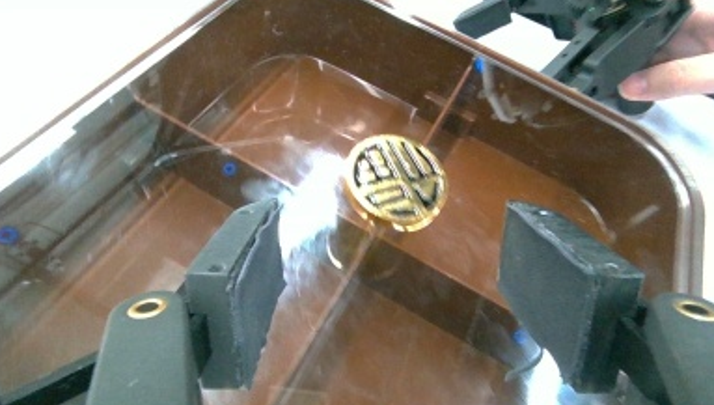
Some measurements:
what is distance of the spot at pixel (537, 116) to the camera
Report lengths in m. That's 0.226 m.
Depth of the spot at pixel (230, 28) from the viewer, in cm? About 21.9 cm.
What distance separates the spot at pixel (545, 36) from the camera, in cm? Around 33.6 cm.
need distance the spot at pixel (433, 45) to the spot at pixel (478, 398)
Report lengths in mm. Looks like 182 mm.
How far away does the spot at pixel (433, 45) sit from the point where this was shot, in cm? 22.6 cm from the camera.
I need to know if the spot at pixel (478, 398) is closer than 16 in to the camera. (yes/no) Yes
